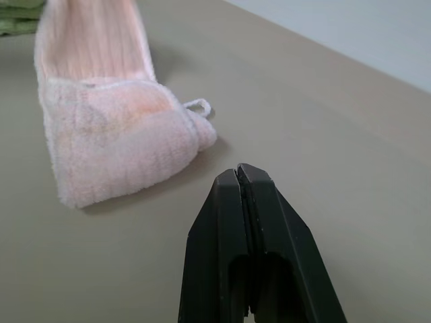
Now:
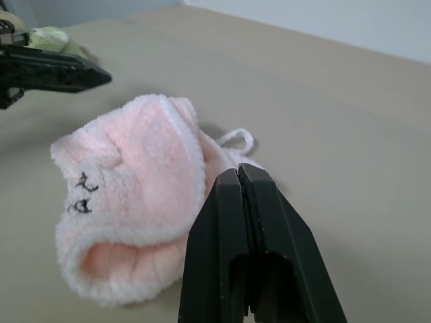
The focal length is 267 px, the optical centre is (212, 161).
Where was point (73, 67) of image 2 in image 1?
moved
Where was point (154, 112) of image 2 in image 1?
moved
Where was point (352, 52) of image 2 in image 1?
[312, 54]
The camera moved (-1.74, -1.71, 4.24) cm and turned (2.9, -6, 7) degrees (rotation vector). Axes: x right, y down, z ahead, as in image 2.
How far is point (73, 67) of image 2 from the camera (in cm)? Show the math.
In image 1: it moved, so can't triangulate
Depth by eye ≈ 18.8 cm
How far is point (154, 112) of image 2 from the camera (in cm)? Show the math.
In image 1: it moved, so can't triangulate
Depth by eye ≈ 19.9 cm
